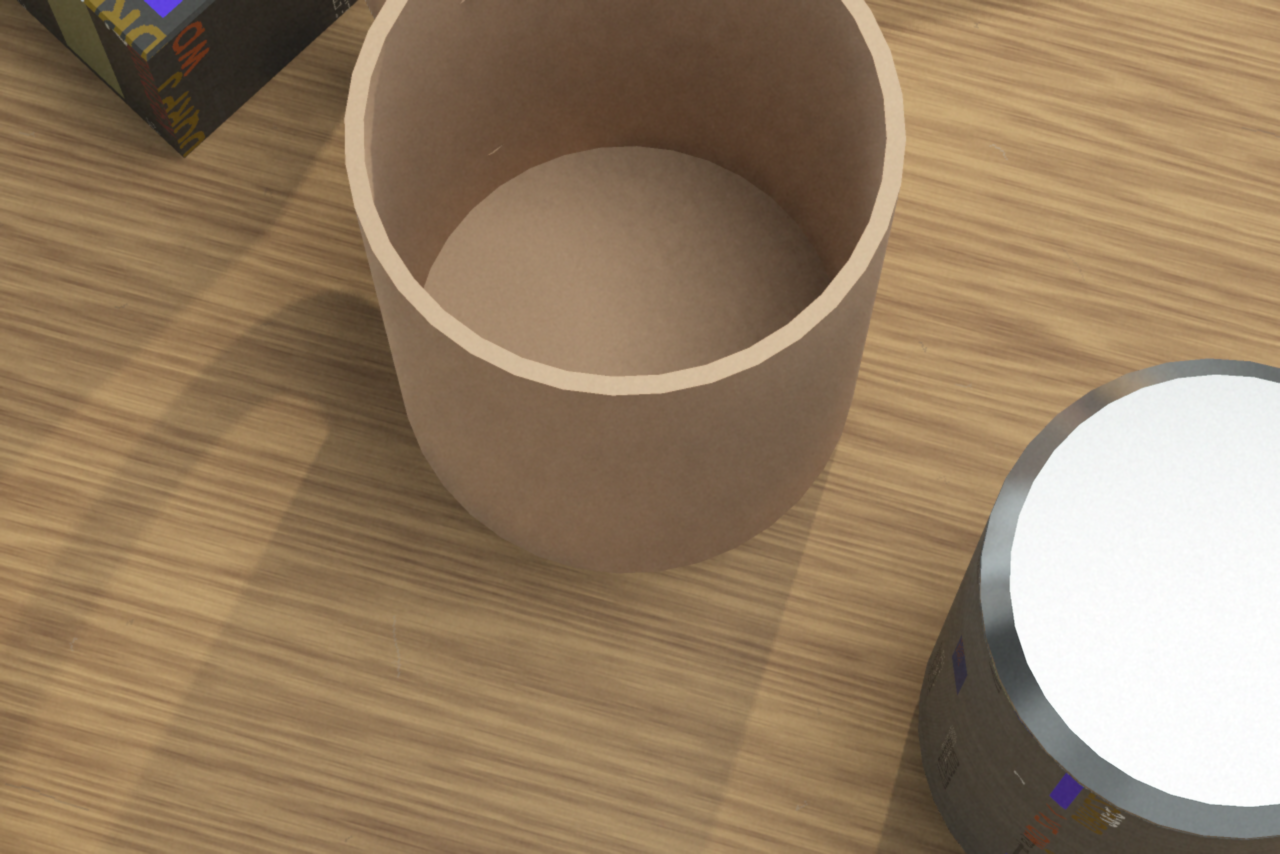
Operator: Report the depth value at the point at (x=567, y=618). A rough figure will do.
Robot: About 21 inches.
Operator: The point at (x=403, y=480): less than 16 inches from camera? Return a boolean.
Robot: False
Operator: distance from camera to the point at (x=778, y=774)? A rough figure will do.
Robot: About 21 inches.
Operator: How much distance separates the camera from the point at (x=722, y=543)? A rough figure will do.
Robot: About 21 inches.
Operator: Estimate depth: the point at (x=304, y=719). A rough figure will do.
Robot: About 21 inches.
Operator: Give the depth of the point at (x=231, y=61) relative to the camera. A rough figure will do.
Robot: About 22 inches.
